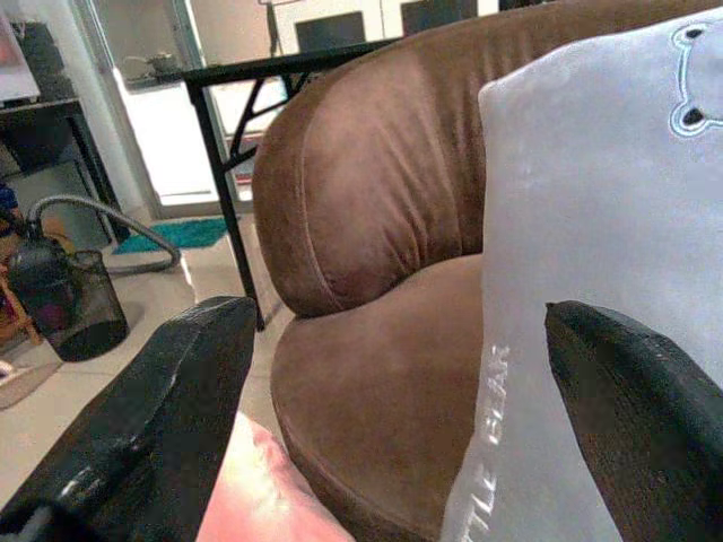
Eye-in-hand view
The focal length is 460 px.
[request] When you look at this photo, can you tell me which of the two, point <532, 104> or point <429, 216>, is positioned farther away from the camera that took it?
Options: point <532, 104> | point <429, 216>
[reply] point <429, 216>
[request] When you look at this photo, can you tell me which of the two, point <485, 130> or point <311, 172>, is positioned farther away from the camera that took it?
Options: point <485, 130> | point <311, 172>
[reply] point <311, 172>
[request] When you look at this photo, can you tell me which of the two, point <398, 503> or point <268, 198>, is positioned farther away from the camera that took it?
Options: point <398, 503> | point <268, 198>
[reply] point <268, 198>
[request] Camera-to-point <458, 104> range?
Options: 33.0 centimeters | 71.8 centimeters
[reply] 71.8 centimeters
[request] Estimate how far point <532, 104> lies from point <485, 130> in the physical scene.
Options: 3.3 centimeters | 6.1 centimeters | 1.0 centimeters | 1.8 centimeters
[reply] 6.1 centimeters
